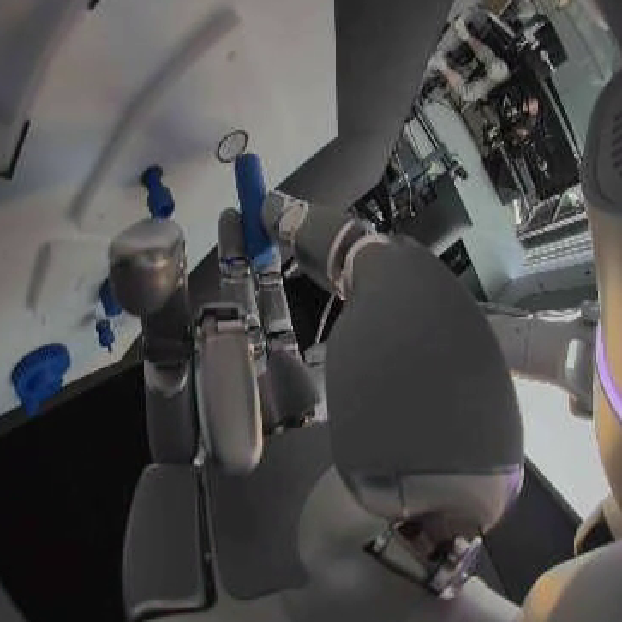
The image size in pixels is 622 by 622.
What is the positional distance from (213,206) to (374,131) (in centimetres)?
22.9

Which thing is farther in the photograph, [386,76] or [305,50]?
[386,76]

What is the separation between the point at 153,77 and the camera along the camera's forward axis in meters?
0.059

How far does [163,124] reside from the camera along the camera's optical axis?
0.261 ft

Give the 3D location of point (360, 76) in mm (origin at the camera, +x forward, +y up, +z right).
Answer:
(148, 155, 40)

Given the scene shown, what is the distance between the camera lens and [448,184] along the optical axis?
4.153ft

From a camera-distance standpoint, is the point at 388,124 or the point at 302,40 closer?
the point at 302,40

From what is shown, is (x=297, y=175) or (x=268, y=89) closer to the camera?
(x=268, y=89)

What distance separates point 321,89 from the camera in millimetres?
135

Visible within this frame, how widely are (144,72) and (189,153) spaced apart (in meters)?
0.051

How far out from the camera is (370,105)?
201 mm

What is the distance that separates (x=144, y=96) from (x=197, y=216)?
0.352ft

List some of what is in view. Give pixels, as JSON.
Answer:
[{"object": "blue peg", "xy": [252, 208]}]

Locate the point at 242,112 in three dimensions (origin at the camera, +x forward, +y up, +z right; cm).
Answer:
(11.1, 9.1, -4.1)

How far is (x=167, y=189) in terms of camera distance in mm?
98

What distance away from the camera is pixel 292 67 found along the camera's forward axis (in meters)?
0.103

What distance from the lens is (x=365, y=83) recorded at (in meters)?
0.161

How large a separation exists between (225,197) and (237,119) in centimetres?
6.9
